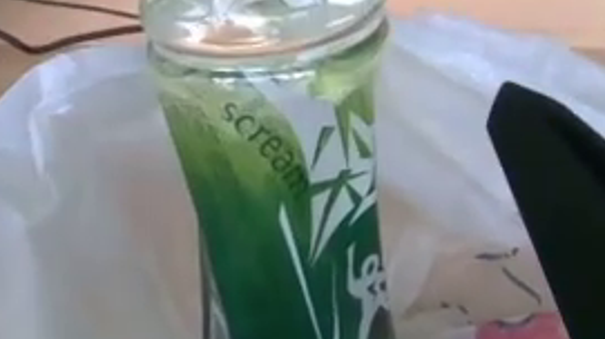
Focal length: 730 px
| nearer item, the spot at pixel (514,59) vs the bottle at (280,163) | The bottle at (280,163). |
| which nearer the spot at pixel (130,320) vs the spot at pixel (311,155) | The spot at pixel (311,155). |
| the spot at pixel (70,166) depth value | 20.8 cm. |
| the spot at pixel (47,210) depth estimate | 19.5 cm. |
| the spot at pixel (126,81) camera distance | 21.5 cm. |
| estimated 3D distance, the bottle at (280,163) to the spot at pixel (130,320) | 8.7 cm. |
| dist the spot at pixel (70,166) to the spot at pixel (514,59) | 16.2 cm. |
